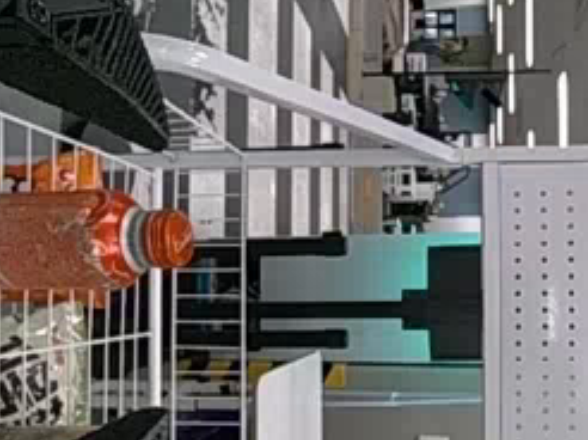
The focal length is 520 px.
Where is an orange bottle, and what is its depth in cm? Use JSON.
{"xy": [51, 240], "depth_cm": 31.1}
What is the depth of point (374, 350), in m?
2.255
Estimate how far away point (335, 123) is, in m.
0.394
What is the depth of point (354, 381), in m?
2.212
